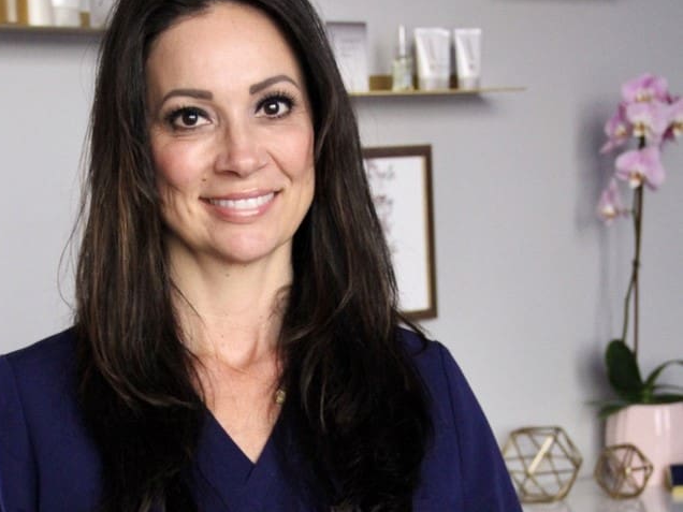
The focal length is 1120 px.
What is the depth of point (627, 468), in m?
2.533
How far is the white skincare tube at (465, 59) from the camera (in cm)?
243.0
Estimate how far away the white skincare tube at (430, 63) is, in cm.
239.3
